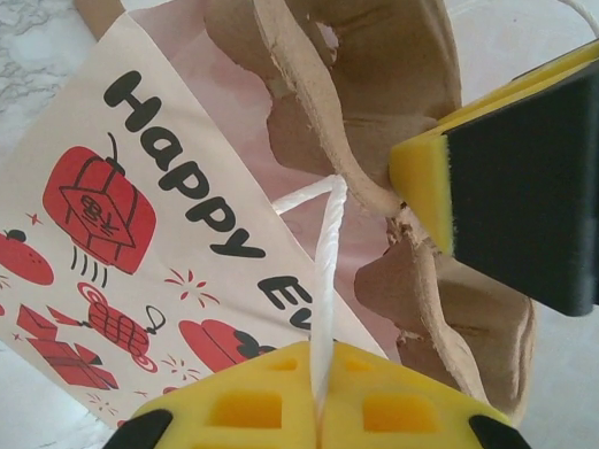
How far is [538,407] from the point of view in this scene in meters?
0.600

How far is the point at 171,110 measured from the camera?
5.21 inches

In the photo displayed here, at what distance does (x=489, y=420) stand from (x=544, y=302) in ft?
0.206

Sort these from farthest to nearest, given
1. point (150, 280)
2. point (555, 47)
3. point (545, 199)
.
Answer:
1. point (555, 47)
2. point (150, 280)
3. point (545, 199)

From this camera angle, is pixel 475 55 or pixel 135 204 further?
pixel 475 55

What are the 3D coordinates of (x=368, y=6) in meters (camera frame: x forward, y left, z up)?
(0.173, -0.027, 0.085)

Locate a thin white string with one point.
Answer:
[330,250]

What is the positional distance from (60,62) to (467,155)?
1.285 ft

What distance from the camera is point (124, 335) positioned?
0.228 metres

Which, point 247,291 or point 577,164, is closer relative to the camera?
point 577,164

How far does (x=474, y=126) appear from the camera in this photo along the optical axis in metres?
0.106

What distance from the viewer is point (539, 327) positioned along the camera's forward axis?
561 millimetres

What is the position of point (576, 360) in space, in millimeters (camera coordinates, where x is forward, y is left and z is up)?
(548, -349, -171)

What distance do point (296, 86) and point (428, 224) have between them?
0.055m

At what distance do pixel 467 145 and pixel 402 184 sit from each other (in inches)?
1.22

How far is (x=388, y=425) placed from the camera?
72mm

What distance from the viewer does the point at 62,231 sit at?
192 mm

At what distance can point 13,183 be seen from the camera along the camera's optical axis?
0.184 m
